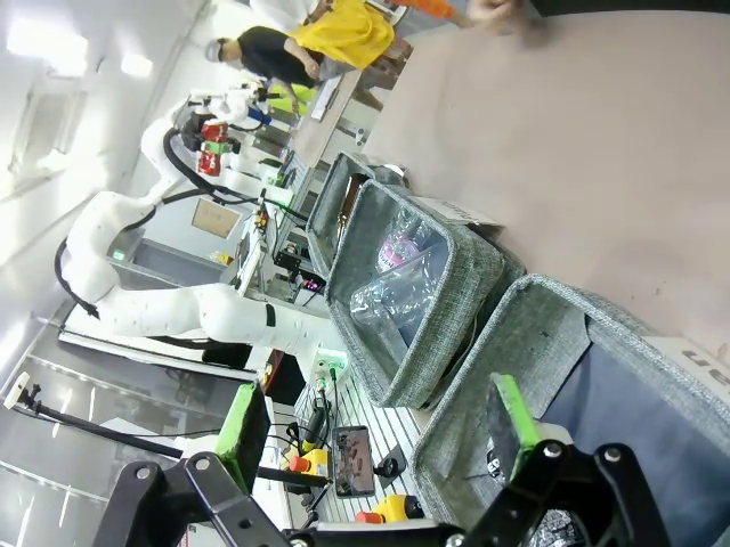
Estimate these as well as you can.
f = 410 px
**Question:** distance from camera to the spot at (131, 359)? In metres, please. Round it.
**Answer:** 3.8 m

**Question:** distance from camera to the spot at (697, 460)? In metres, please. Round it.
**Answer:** 0.2 m

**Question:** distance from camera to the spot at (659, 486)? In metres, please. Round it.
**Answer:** 0.2 m

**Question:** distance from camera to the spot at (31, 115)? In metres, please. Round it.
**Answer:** 1.9 m

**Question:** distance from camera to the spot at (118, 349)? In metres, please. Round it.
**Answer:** 3.5 m

